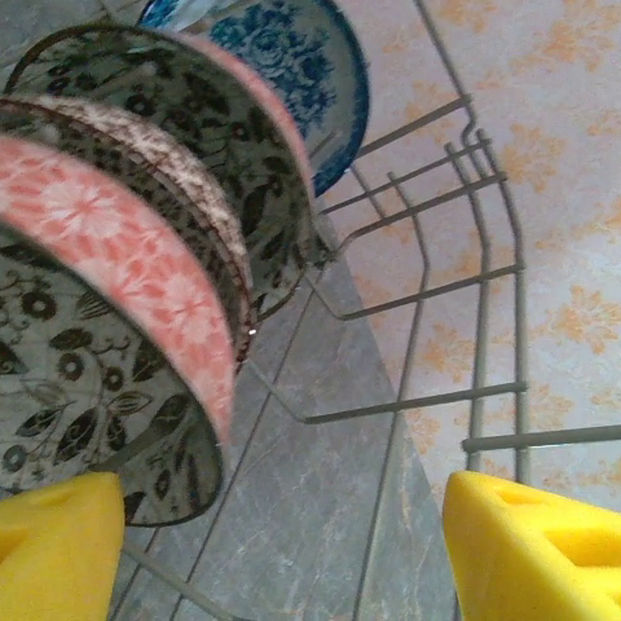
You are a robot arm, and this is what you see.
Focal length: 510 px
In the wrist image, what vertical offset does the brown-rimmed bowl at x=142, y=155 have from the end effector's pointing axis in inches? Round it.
up: 2 in
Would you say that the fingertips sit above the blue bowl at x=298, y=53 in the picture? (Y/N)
N
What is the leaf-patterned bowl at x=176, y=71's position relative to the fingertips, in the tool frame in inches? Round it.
left: 1 in, up: 3 in, forward: 4 in
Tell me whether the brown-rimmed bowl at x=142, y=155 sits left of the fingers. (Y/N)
Y
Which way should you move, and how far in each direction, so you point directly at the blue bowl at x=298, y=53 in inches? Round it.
right: 0 in, up: 3 in
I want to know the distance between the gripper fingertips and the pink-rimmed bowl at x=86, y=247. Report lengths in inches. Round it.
2 in
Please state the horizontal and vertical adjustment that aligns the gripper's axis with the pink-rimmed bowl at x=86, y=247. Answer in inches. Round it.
left: 1 in, up: 2 in
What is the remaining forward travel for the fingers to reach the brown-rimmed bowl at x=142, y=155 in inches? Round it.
2 in
